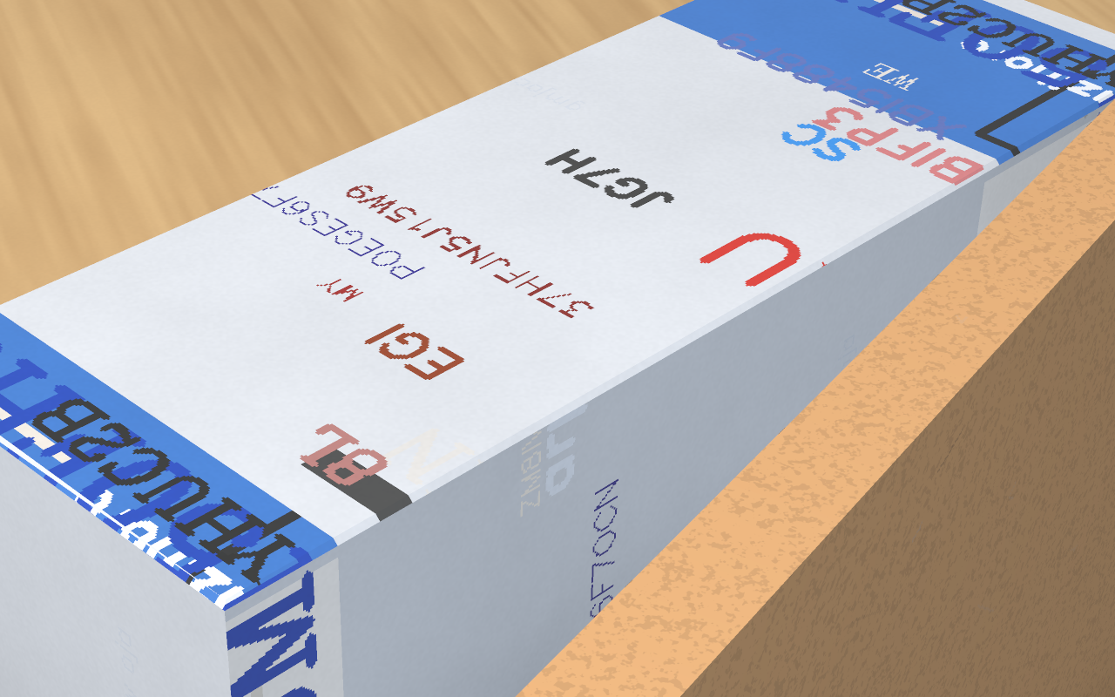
| depth to point (55,462) | 29.0 centimeters. |
| distance between point (55,462) and point (1030,473) | 12.3 centimeters. |
| estimated depth of point (1030,473) | 24.6 centimeters. |
| viewer distance to point (843,64) | 39.0 centimeters. |
| deeper of point (98,678) and point (897,134) | Point (897,134). |
| point (429,611) camera range | 29.8 centimeters. |
| point (1032,477) distance from viewpoint | 24.7 centimeters. |
| d(point (98,678), point (897,134)) | 15.5 centimeters. |
